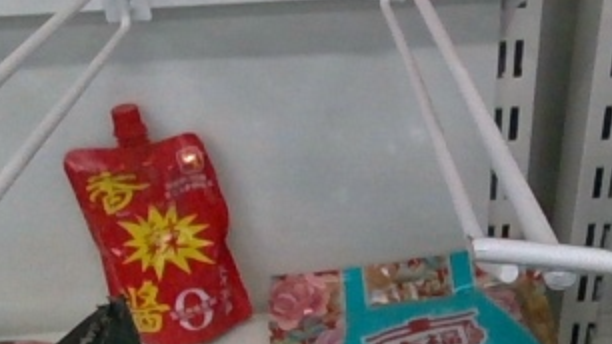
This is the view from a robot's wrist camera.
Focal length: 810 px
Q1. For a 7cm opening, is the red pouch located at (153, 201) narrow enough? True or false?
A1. False.

